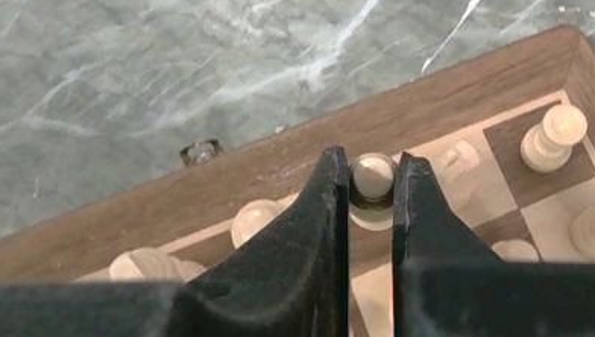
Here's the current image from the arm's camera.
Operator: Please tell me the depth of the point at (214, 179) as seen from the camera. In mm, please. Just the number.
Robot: 234
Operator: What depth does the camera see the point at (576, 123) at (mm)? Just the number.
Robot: 189
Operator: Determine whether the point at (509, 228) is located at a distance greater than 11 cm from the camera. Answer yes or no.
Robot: yes
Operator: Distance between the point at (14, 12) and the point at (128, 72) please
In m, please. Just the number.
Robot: 0.057
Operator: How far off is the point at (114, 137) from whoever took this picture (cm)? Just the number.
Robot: 26.9
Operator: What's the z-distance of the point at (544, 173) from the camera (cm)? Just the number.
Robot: 21.7
